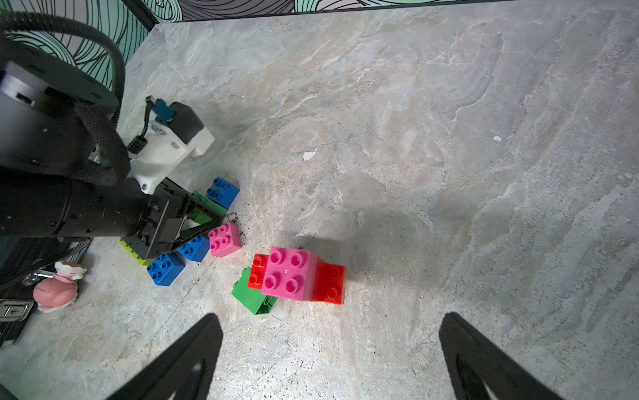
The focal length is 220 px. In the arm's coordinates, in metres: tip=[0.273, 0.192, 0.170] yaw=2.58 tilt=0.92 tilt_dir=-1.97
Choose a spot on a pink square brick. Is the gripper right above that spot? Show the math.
Pink square brick: pixel (289, 273)
Spot straight below the gripper: (359, 316)
Error right in the picture: about -0.039 m
Error up in the picture: about 0.028 m
Picture right, in the arm's axes = (cos(yaw), sin(yaw)) = (cos(2.58), sin(2.58)) = (-0.846, 0.533)
Picture up, in the arm's axes = (-sin(yaw), cos(yaw)) = (-0.533, -0.846)
Move = error right * picture right + error up * picture up = -0.039 * (-0.846, 0.533) + 0.028 * (-0.533, -0.846) = (0.018, -0.044) m
New position = tip + move = (0.273, 0.192) + (0.018, -0.044) = (0.291, 0.148) m
Length of the move = sqrt(0.018^2 + (-0.044)^2) = 0.048 m
Lined up (within 0.02 m)? 0.048 >= 0.02, so no
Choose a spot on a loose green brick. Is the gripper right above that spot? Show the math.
Loose green brick: pixel (250, 295)
Spot straight below the gripper: (359, 316)
Error right in the picture: about -0.113 m
Error up in the picture: about 0.019 m
Picture right, in the arm's axes = (cos(yaw), sin(yaw)) = (cos(2.58), sin(2.58)) = (-0.846, 0.533)
Picture up, in the arm's axes = (-sin(yaw), cos(yaw)) = (-0.533, -0.846)
Move = error right * picture right + error up * picture up = -0.113 * (-0.846, 0.533) + 0.019 * (-0.533, -0.846) = (0.085, -0.076) m
New position = tip + move = (0.273, 0.192) + (0.085, -0.076) = (0.358, 0.116) m
Length of the move = sqrt(0.085^2 + (-0.076)^2) = 0.114 m
Lined up (within 0.02 m)? 0.114 >= 0.02, so no
